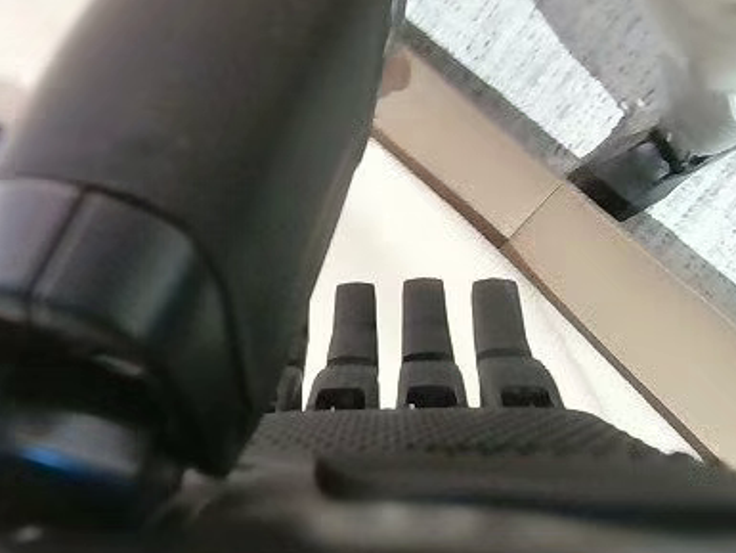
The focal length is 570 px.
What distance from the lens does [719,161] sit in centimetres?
53.4

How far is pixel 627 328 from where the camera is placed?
0.42 metres

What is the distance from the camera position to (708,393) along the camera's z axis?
1.351 feet

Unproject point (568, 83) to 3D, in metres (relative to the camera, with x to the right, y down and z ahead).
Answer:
(0.198, -0.192, 0.586)

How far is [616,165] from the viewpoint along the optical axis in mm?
544

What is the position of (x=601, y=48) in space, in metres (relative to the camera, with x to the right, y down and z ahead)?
(0.224, -0.220, 0.574)

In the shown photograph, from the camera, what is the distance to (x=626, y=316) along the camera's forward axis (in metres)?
0.42

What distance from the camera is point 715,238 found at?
1.771 ft

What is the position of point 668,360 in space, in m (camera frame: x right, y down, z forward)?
(0.207, 0.058, 0.416)

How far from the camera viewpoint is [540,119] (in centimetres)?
59.7

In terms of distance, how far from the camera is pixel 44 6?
38.4 centimetres

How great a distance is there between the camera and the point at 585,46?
57.8 cm
